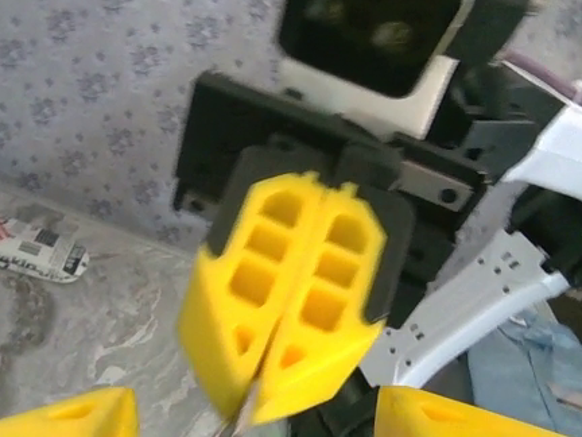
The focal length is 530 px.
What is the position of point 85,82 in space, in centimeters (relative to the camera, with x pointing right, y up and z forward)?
(-28.3, 18.6, 70.5)

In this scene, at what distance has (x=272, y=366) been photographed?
4.88 inches

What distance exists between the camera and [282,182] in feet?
0.49

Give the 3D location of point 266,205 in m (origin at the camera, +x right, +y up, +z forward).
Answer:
(-0.007, 0.004, 0.146)

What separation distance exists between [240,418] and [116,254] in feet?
2.09

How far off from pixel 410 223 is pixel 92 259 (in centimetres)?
61.0

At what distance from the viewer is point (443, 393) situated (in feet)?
2.58

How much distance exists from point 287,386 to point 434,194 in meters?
0.09

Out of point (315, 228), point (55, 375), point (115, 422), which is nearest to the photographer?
point (115, 422)

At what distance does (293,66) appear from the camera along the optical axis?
0.17 m

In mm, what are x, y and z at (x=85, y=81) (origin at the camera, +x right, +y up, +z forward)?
(-282, 188, 704)

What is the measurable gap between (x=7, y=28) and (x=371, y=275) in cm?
70.7

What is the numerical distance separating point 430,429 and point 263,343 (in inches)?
2.26

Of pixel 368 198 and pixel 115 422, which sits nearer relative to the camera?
pixel 115 422

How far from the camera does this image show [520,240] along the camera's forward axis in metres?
0.48

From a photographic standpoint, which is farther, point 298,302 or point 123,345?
point 123,345

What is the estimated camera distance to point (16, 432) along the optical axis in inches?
2.76

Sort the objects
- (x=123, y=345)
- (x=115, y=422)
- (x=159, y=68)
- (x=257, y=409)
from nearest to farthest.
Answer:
(x=115, y=422)
(x=257, y=409)
(x=123, y=345)
(x=159, y=68)

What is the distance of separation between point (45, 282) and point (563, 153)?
557 mm

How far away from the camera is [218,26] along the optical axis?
26.12 inches

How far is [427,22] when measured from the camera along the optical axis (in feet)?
0.42

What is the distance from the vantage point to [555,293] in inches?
18.11

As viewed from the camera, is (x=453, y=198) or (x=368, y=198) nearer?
(x=368, y=198)
